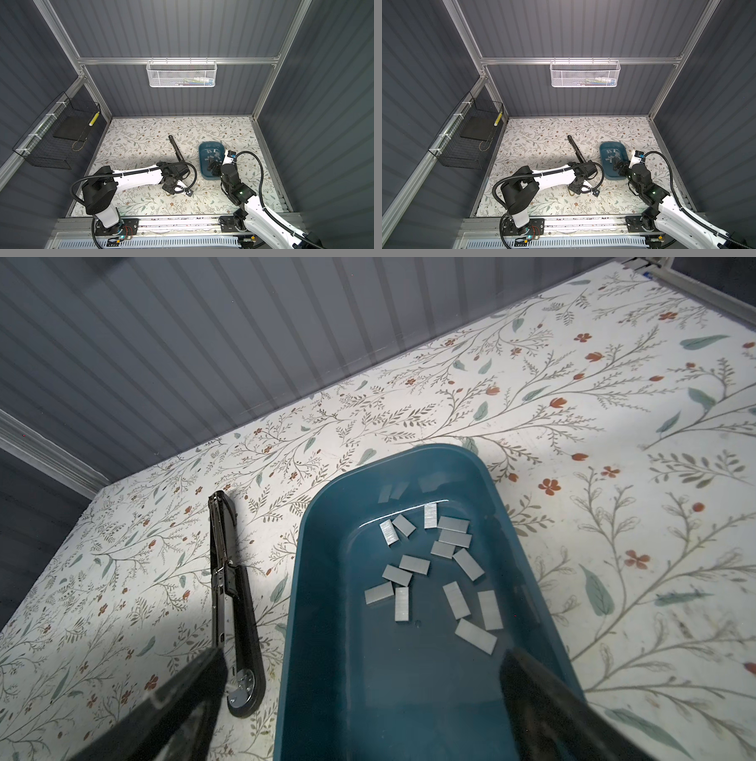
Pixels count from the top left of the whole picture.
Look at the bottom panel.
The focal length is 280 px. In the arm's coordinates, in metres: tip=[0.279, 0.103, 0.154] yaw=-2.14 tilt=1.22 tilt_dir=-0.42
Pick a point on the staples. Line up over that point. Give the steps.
Staples: pixel (417, 565)
Spot straight below the gripper: (441, 714)
Error right in the image ≈ -0.001 m
Error up in the image ≈ 0.103 m
Image right, in the arm's axes = (cos(yaw), sin(yaw)) = (cos(-2.14), sin(-2.14)) = (-0.539, -0.842)
Image up, in the arm's axes = (-sin(yaw), cos(yaw)) = (0.842, -0.539)
Move = error right × image right + error up × image up = -0.001 × (-0.539, -0.842) + 0.103 × (0.842, -0.539) = (0.087, -0.055) m
Goal = tip + move = (0.279, 0.103) + (0.087, -0.055) = (0.366, 0.048) m
Distance to move = √(0.087² + (-0.055)²) = 0.103 m
Lined up already (within 0.02 m)? 0.103 ≥ 0.02, so no
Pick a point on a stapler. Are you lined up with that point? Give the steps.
Stapler: pixel (229, 589)
Spot straight below the gripper: (441, 714)
Error right in the image ≈ -0.204 m
Error up in the image ≈ 0.114 m
Image right, in the arm's axes = (cos(yaw), sin(yaw)) = (cos(-2.14), sin(-2.14)) = (-0.539, -0.842)
Image up, in the arm's axes = (-sin(yaw), cos(yaw)) = (0.842, -0.539)
Move = error right × image right + error up × image up = -0.204 × (-0.539, -0.842) + 0.114 × (0.842, -0.539) = (0.206, 0.110) m
Goal = tip + move = (0.279, 0.103) + (0.206, 0.110) = (0.485, 0.213) m
Distance to move = √(0.206² + 0.110²) = 0.234 m
Lined up (within 0.02 m)? 0.234 ≥ 0.02, so no
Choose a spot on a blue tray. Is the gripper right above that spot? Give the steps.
Blue tray: pixel (320, 562)
Spot straight below the gripper: (441, 714)
Error right in the image ≈ -0.083 m
Error up in the image ≈ 0.109 m
Image right, in the arm's axes = (cos(yaw), sin(yaw)) = (cos(-2.14), sin(-2.14)) = (-0.539, -0.842)
Image up, in the arm's axes = (-sin(yaw), cos(yaw)) = (0.842, -0.539)
Move = error right × image right + error up × image up = -0.083 × (-0.539, -0.842) + 0.109 × (0.842, -0.539) = (0.137, 0.011) m
Goal = tip + move = (0.279, 0.103) + (0.137, 0.011) = (0.416, 0.114) m
Distance to move = √(0.137² + 0.011²) = 0.137 m
Lined up (within 0.02 m)? 0.137 ≥ 0.02, so no
